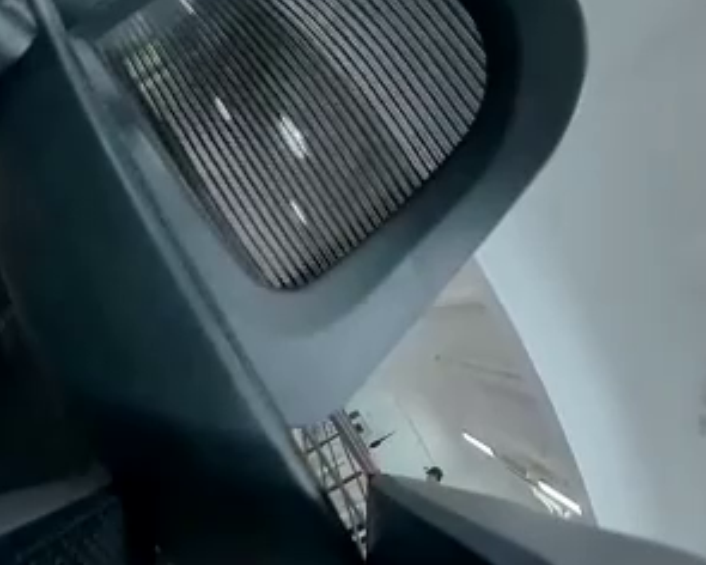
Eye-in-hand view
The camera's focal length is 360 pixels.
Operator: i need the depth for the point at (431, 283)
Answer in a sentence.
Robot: The picture puts the point at (431, 283) at a depth of 5.2 in.
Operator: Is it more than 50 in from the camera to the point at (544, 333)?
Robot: yes
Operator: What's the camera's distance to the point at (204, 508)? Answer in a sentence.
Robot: Measured from the camera, the point at (204, 508) is 3.3 in away.
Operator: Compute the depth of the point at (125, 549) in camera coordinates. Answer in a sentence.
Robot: The point at (125, 549) lies at roughly 3.0 in from the camera.
